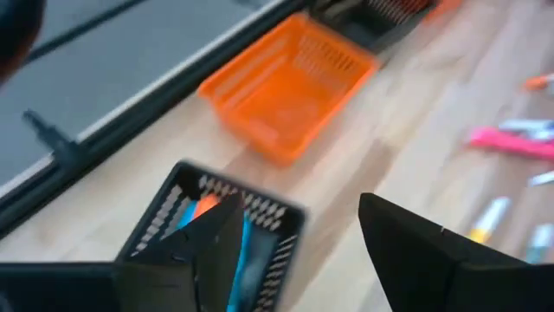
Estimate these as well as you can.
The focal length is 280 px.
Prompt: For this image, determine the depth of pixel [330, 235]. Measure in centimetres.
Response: approximately 26.1 cm

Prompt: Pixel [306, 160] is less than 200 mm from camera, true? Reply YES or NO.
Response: NO

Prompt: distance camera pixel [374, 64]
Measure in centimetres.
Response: approximately 29.4 cm

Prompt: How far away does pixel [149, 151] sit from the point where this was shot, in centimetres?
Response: approximately 28.7 cm

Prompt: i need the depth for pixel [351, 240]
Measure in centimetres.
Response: approximately 26.1 cm

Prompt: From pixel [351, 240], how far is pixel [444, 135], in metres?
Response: approximately 0.177 m

